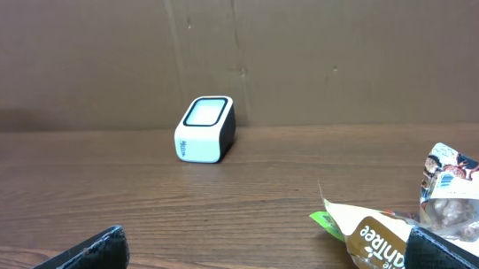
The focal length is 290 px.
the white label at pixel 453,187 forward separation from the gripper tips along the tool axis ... 15 cm.
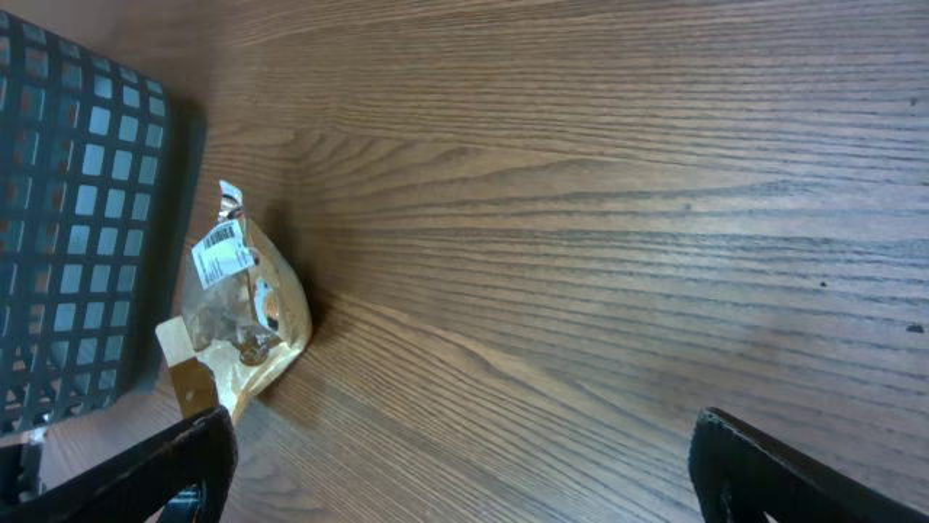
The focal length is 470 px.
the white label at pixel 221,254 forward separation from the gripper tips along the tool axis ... 24 cm.
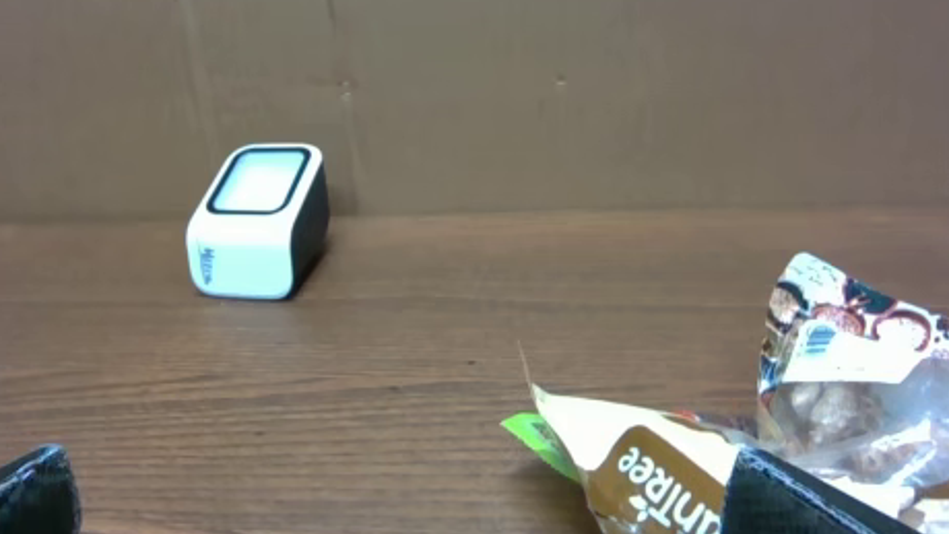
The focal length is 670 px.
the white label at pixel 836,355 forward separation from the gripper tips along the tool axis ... 15 cm.
